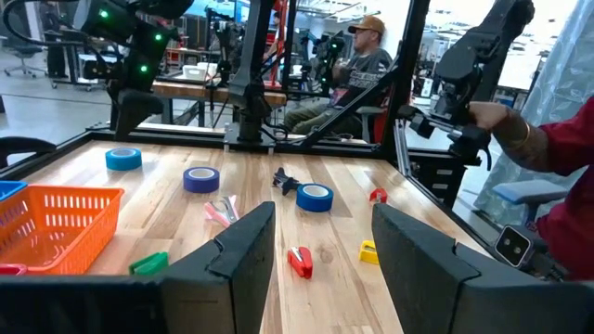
Question: From the camera's perspective, does the orange basket at [58, 219] sit right or left of the hand?
Answer: Left

Question: The blue tape roll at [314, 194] stays put; if you carried the blue basket at [11, 186] there, would you move it right or left across the image?
Answer: Right

Question: Toward the blue basket at [11, 186]: does the blue tape roll go closer to the camera or farther from the camera?
Answer: Closer

Question: Does a forward translation of 550 mm carry the gripper's fingertips past the point level with the orange basket at [58, 219]? Write 1 for yes and 0 for no.
Answer: 1

